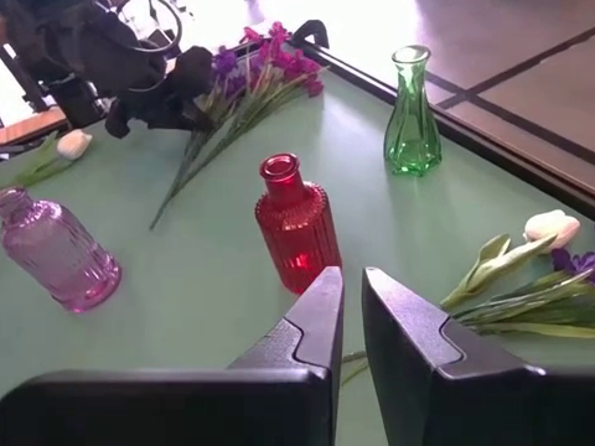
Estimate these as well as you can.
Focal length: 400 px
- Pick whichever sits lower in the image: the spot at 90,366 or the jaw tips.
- In the image, the spot at 90,366 appears lower than the jaw tips.
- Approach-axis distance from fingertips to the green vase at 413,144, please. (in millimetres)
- Still 343 mm.
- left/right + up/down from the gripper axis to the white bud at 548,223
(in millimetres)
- It's 182 mm to the right and 67 mm down.
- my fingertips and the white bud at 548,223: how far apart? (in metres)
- 0.295 m, roughly.
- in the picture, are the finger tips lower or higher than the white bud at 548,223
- In the picture, the finger tips appear lower than the white bud at 548,223.
